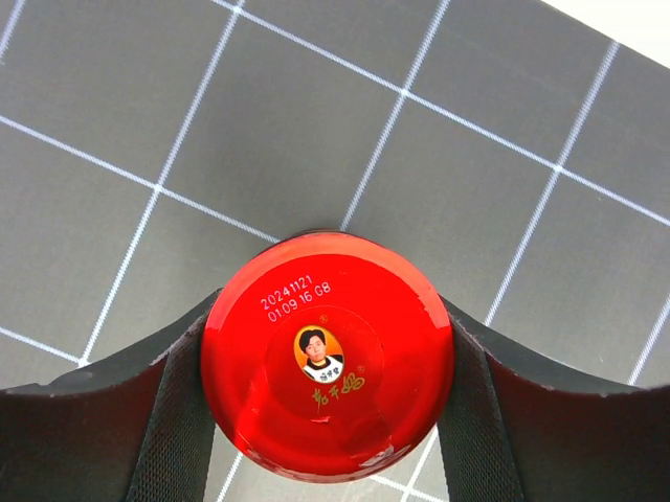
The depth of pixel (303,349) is 10.3 centimetres.
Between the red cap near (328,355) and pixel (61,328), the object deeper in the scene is pixel (61,328).
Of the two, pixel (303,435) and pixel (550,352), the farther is pixel (550,352).
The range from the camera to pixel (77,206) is 22.6 centimetres.
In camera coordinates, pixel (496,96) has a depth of 23.9 centimetres.
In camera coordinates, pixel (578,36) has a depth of 24.0 centimetres.
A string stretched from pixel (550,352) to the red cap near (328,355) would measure 20.2 centimetres.
